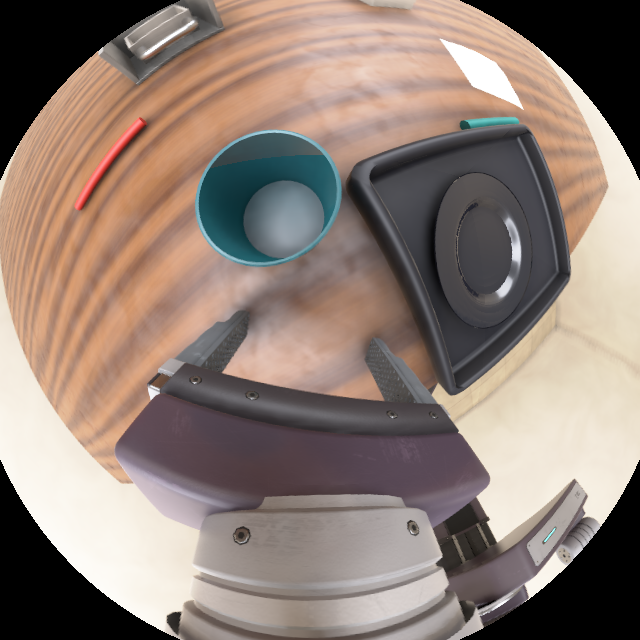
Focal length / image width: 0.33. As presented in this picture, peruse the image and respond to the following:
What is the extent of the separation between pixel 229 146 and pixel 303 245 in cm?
9.9

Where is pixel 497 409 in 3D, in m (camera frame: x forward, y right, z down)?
(1.112, 1.374, 0.693)

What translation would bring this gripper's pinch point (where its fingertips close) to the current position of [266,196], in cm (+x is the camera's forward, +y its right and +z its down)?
(-3.9, -3.4, -11.5)

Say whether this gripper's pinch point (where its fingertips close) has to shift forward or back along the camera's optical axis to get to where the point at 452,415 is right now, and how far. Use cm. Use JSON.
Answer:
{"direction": "forward", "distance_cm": 110.5}

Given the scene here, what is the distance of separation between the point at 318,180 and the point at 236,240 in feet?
0.216

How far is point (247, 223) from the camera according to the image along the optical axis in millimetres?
152

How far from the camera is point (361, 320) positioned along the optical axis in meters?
0.187

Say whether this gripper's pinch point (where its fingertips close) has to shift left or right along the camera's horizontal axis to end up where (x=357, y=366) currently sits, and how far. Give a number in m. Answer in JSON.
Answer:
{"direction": "right", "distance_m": 0.046}

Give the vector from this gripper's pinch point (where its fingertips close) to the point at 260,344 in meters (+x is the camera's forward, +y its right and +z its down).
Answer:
(0.004, -0.046, 0.007)

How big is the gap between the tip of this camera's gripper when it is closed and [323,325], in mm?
16

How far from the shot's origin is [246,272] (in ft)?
0.550

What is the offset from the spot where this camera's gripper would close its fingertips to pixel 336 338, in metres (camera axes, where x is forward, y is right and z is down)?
(0.006, 0.024, 0.002)

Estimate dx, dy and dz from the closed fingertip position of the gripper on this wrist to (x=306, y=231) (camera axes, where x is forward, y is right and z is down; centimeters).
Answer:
(-2.7, -0.2, -8.6)

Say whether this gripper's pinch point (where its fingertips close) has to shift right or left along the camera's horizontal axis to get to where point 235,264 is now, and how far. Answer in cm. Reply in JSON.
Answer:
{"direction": "left", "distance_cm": 6.3}

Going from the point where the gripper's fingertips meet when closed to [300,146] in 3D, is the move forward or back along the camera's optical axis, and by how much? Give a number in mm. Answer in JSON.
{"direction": "back", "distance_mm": 104}

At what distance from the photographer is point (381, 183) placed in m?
0.142

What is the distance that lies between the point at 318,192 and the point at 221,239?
8.2 centimetres

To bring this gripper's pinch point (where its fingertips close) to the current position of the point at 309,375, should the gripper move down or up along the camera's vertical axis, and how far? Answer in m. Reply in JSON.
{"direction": "down", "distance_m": 0.039}

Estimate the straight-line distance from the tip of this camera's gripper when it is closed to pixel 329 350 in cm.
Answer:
2.4

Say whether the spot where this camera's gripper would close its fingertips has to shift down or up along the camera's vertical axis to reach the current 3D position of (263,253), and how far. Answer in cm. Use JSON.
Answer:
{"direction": "up", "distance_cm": 6.9}
